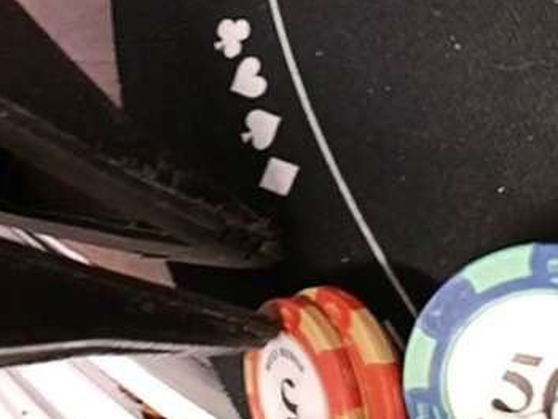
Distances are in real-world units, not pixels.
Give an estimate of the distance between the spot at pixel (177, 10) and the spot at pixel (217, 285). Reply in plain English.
The 3D distance between the spot at pixel (177, 10) and the spot at pixel (217, 285) comes to 6.5 cm.

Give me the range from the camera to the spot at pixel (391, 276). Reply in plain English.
Looking through the camera, the spot at pixel (391, 276) is about 9.6 cm away.

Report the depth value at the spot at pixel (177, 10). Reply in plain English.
In camera coordinates, the spot at pixel (177, 10) has a depth of 12.3 cm.

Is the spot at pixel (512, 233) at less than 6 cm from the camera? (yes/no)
No.

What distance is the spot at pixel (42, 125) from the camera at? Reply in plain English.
Looking through the camera, the spot at pixel (42, 125) is about 7.3 cm away.

